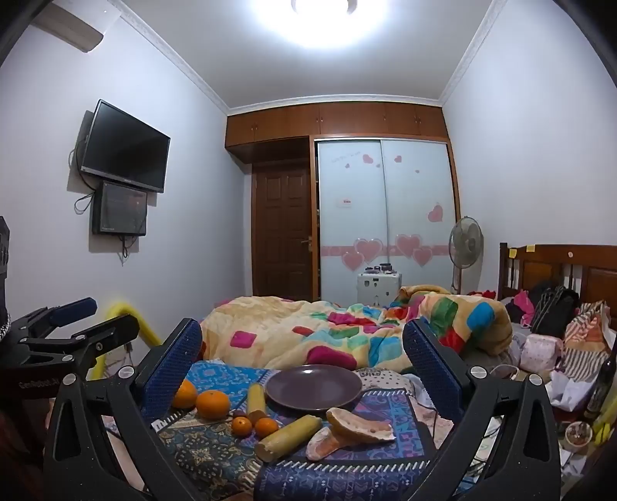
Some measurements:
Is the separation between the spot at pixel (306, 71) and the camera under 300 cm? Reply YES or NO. YES.
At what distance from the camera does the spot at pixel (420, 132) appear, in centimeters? About 209.1 cm from the camera.
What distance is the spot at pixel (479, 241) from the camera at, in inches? Approximately 62.3 in.
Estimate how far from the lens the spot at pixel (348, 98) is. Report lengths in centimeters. About 219.4 cm.
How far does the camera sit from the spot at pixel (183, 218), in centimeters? 183.1 cm or so.
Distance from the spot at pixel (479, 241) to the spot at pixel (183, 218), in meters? It comes to 2.495 m.
